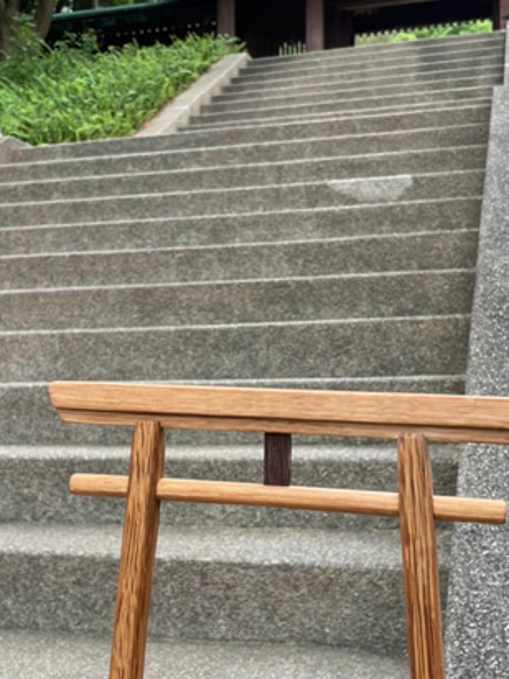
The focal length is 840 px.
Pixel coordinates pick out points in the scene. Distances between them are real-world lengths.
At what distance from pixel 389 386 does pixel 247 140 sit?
2.88m

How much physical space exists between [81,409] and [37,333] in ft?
7.22

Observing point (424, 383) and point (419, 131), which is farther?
point (419, 131)

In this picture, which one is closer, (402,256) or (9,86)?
(402,256)

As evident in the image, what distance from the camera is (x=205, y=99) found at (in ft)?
23.9

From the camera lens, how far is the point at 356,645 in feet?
5.89

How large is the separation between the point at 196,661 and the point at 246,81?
23.0 feet

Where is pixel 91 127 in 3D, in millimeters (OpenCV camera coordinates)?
(-1154, -1484, 6002)

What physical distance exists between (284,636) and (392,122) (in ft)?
11.7

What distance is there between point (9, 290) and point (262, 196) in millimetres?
1300

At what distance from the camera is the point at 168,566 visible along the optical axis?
6.17 ft

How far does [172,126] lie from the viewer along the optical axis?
6.41m

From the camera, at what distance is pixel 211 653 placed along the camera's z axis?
1.80m

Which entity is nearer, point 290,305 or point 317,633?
point 317,633

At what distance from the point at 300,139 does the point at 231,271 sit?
1.64m

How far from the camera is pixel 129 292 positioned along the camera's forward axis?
322 cm

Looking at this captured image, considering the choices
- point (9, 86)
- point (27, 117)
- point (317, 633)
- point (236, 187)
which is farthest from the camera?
point (9, 86)

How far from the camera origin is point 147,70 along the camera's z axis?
7.70 meters

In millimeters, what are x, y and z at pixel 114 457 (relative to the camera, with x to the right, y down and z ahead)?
(-383, 323, 2261)

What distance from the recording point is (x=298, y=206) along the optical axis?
3963 millimetres

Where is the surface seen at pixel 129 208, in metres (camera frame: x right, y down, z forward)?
(-0.61, -0.63, 4.10)

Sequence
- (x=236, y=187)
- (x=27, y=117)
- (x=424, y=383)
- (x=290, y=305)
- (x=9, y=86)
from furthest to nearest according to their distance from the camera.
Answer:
1. (x=9, y=86)
2. (x=27, y=117)
3. (x=236, y=187)
4. (x=290, y=305)
5. (x=424, y=383)

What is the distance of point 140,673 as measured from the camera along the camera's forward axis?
78cm
